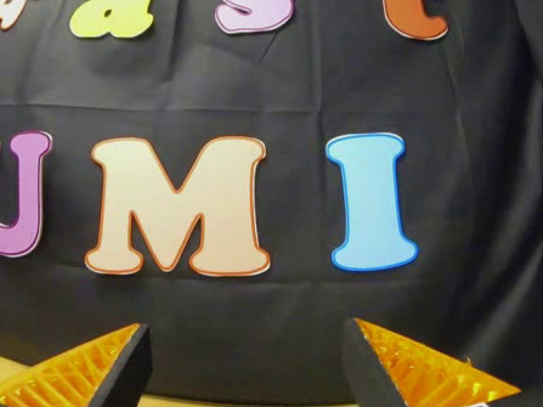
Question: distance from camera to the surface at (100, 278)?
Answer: about 0.734 metres

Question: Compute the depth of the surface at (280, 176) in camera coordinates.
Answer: about 0.786 metres

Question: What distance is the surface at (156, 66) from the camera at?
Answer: about 0.821 metres

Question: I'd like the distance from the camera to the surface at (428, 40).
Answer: about 0.846 metres

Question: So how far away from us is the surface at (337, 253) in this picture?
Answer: about 0.765 metres

